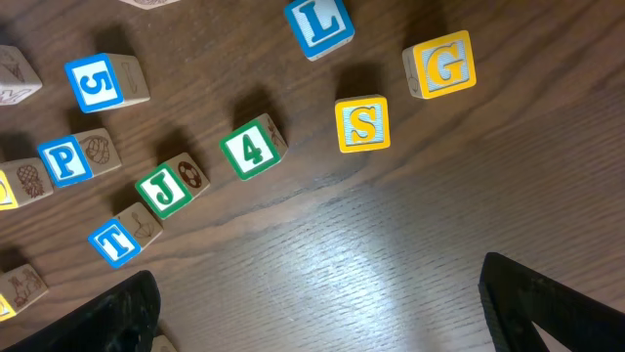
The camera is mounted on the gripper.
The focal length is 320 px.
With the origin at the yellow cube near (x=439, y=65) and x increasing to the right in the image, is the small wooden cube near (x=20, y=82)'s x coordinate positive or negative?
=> negative
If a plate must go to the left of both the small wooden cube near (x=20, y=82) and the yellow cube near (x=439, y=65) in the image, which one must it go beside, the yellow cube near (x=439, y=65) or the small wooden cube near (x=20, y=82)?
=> the small wooden cube
